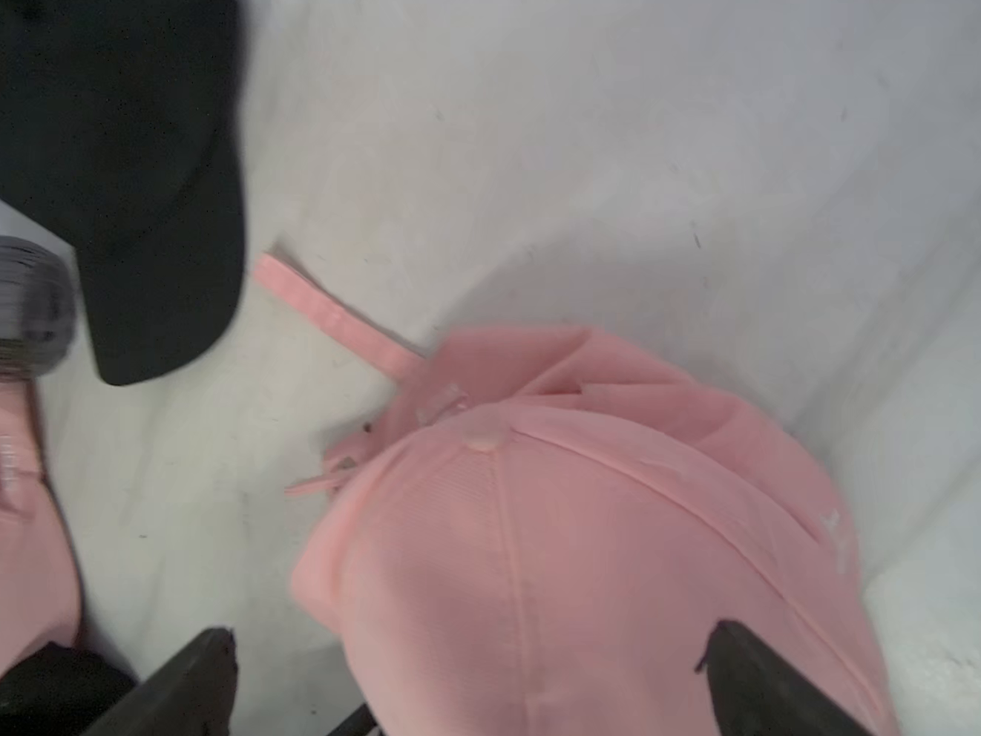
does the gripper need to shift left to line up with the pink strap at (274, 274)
yes
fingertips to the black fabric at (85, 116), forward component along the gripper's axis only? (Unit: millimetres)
222 millimetres
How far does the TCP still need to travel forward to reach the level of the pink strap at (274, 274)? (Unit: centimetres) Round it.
22 centimetres
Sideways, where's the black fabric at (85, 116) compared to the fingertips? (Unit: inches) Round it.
left by 8 inches
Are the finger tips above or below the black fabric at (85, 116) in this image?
below
